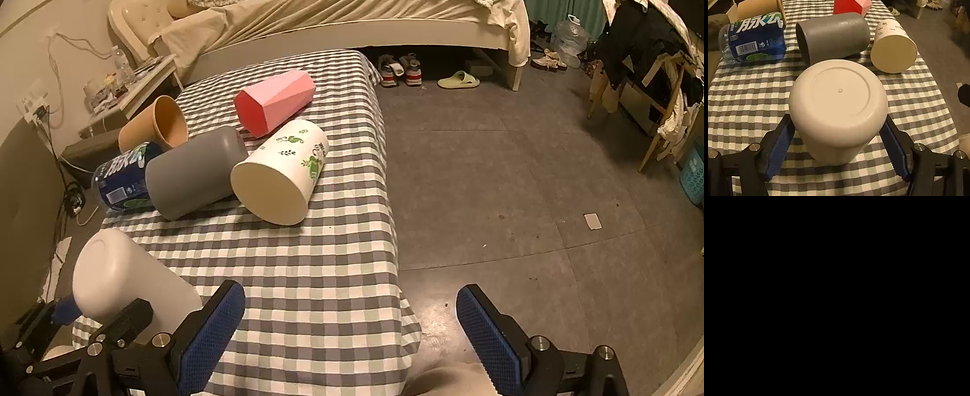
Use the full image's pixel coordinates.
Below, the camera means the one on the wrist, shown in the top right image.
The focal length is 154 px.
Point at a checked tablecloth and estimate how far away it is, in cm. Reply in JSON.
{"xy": [748, 91], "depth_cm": 19.9}
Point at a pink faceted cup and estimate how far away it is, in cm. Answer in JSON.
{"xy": [852, 4], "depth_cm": 27.3}
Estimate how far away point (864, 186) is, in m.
0.136
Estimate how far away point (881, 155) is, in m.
0.160
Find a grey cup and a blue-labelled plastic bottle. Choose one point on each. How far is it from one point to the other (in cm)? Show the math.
Grey cup: at (833, 39), depth ≈ 19.8 cm
Blue-labelled plastic bottle: at (754, 40), depth ≈ 19.9 cm
Gap across the image ≈ 11.8 cm
Depth gap = 19.9 - 19.8 = 0.1 cm
Total distance = sqrt(gap across the image^2 + depth gap^2) = sqrt(11.8^2 + 0.1^2) = 11.8 cm
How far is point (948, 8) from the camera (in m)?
1.824
